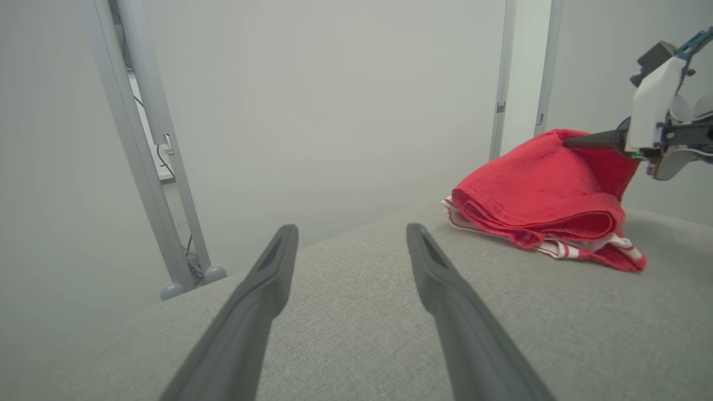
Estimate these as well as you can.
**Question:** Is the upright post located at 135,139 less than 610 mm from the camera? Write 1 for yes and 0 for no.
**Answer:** 1

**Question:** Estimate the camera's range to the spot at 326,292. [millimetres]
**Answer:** 256 mm

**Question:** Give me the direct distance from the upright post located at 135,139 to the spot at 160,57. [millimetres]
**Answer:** 132 mm

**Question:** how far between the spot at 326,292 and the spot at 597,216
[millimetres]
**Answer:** 280 mm

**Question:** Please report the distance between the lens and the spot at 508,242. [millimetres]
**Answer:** 332 mm

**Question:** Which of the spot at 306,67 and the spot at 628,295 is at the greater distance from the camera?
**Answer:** The spot at 306,67

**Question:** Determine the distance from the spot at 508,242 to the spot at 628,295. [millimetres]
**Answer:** 121 mm

